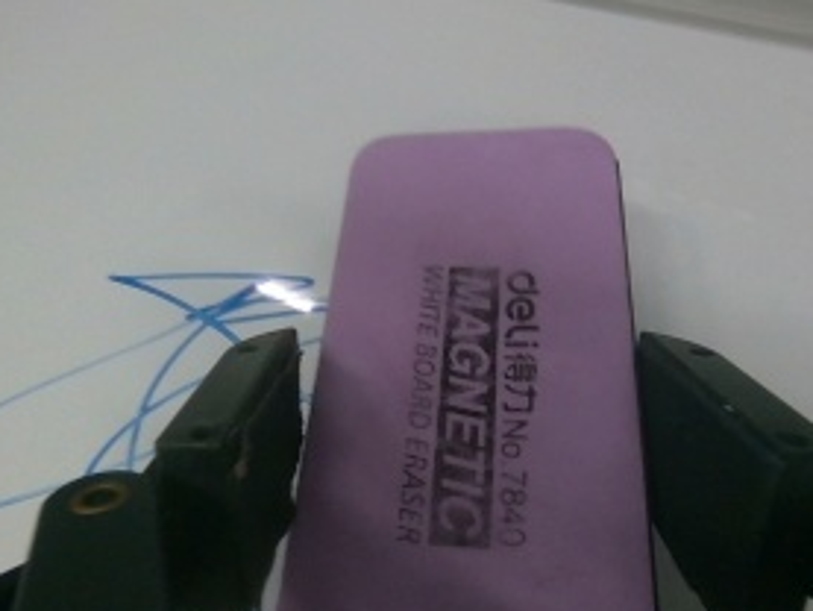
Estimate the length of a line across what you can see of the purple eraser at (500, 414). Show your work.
True span ≈ 4.3 cm
Opposite edges: (312, 414), (635, 414)
Span in the image = 635 − 312 = 323 px
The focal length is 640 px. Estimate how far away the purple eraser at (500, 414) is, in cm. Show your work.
Distance from the camera = focal length × true span ÷ span in the image = 640 × 4.3 ÷ 323 = 8.5 cm
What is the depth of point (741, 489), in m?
0.068
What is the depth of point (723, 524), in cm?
7.1
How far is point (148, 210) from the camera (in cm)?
16.7
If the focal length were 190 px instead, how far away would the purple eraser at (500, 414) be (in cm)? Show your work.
Distance from the camera = focal length × true span ÷ span in the image = 190 × 4.3 ÷ 323 = 2.5 cm
